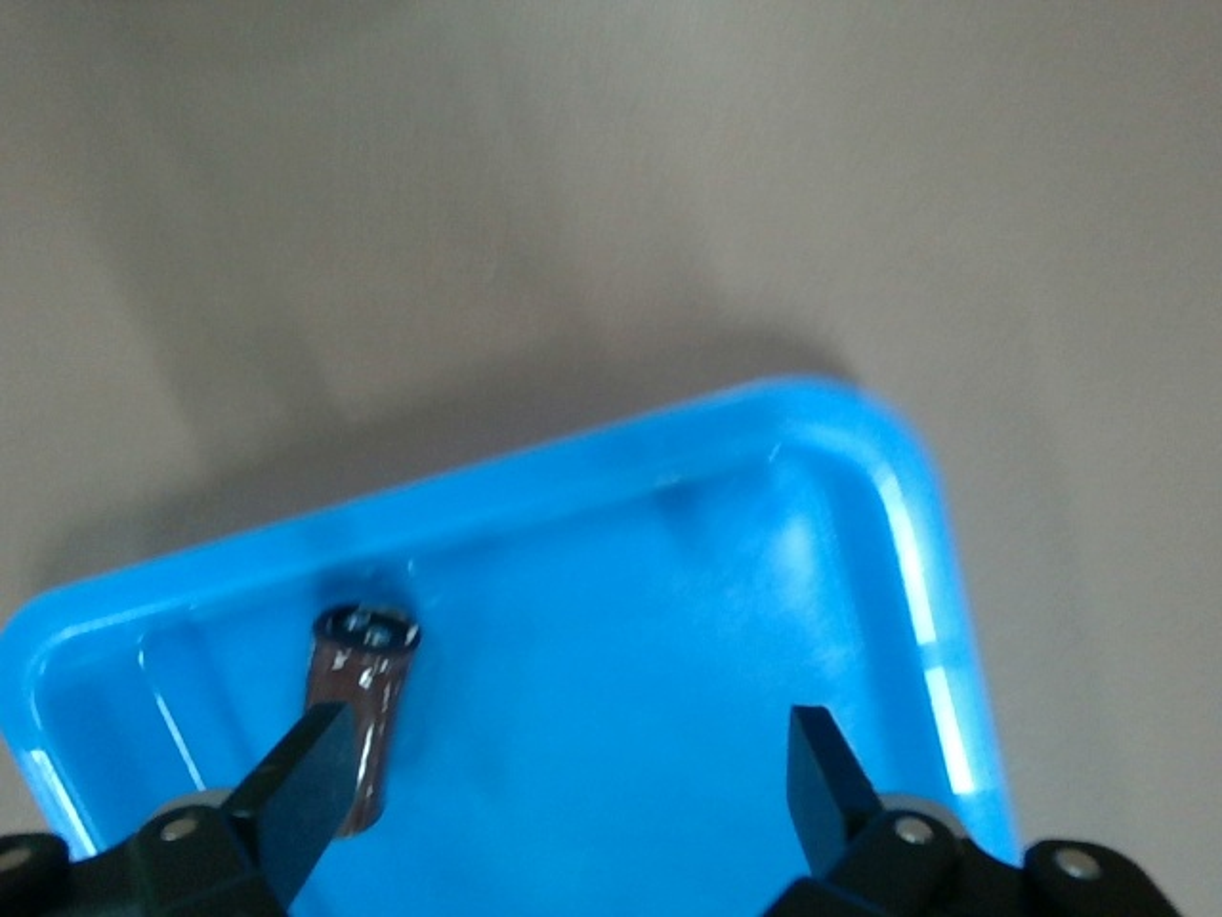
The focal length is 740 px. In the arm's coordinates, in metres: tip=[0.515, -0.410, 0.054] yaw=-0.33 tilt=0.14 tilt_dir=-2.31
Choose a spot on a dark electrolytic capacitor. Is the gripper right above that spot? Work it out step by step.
Dark electrolytic capacitor: at (363, 640)
Spot straight below the gripper: (592, 636)
Error right in the image ≈ -0.062 m
Error up in the image ≈ 0.006 m
Image right, in the arm's axes = (cos(yaw), sin(yaw)) = (cos(-0.33), sin(-0.33)) = (0.946, -0.324)
Image up, in the arm's axes = (-sin(yaw), cos(yaw)) = (0.324, 0.946)
Move = error right × image right + error up × image up = -0.062 × (0.946, -0.324) + 0.006 × (0.324, 0.946) = (-0.057, 0.026) m
Target = tip + move = (0.515, -0.410) + (-0.057, 0.026) = (0.458, -0.384) m
Length of the move = √((-0.057)² + 0.026²) = 0.063 m
Lined up (within 0.02 m)? 0.063 ≥ 0.02, so no
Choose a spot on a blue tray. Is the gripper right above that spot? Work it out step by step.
Blue tray: at (631, 593)
Spot straight below the gripper: (592, 636)
Error right in the image ≈ 0.011 m
Error up in the image ≈ 0.013 m
Image right, in the arm's axes = (cos(yaw), sin(yaw)) = (cos(-0.33), sin(-0.33)) = (0.946, -0.324)
Image up, in the arm's axes = (-sin(yaw), cos(yaw)) = (0.324, 0.946)
Move = error right × image right + error up × image up = 0.011 × (0.946, -0.324) + 0.013 × (0.324, 0.946) = (0.015, 0.009) m
Target = tip + move = (0.515, -0.410) + (0.015, 0.009) = (0.530, -0.401) m
Length of the move = √(0.015² + 0.009²) = 0.017 m
Lined up (within 0.02 m)? 0.017 < 0.02, so yes
